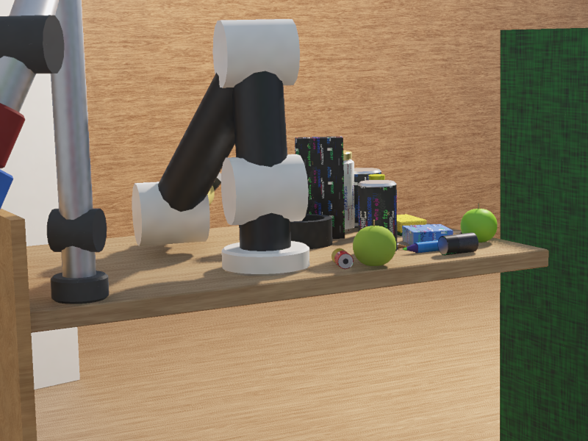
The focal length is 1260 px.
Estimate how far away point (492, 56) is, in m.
6.295
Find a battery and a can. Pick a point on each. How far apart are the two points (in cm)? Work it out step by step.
Battery: pixel (342, 259), depth ≈ 200.0 cm
Can: pixel (378, 205), depth ≈ 210.3 cm
Difference in the image plane ≈ 10.8 cm
Depth difference = 210.3 - 200.0 = 10.3 cm
Total distance = √(difference in the image plane² + depth difference²) = √(10.8² + 10.3²) = 14.9 cm
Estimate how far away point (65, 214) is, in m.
1.783
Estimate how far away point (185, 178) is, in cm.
208.4
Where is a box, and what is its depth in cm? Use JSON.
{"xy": [325, 178], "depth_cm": 228.7}
